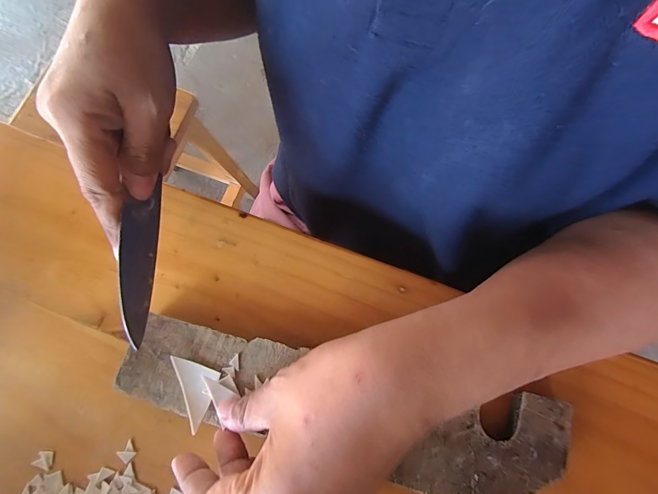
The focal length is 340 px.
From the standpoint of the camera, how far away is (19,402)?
21.8 cm

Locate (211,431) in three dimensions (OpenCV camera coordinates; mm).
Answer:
(-73, 114, 206)

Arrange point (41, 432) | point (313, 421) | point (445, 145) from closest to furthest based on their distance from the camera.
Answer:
point (313, 421) → point (445, 145) → point (41, 432)

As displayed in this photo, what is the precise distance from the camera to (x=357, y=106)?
192mm

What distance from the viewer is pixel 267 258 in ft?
0.786

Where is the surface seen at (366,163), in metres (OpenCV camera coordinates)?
(0.025, -0.055, 0.221)

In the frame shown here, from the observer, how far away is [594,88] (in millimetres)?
124

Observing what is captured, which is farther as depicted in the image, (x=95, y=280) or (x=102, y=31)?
(x=95, y=280)

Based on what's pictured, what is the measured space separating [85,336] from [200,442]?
0.106 m

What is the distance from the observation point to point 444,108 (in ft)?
0.530

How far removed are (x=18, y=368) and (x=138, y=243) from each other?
0.124 m

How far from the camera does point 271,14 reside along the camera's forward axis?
0.653 ft

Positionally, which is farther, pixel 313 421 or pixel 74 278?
pixel 74 278

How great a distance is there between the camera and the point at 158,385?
7.97 inches

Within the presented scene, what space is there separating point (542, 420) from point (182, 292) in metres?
0.238

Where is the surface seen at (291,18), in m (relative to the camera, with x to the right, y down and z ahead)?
(-0.021, -0.127, 0.187)

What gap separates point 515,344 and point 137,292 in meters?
0.198

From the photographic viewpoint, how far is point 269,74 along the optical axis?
0.825 feet

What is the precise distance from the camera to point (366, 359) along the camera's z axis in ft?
0.458

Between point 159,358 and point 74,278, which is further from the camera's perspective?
point 74,278

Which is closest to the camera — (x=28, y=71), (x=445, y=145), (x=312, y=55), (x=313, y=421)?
(x=313, y=421)

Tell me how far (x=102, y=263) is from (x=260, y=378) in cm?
14.6

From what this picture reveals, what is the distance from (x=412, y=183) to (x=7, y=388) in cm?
29.4
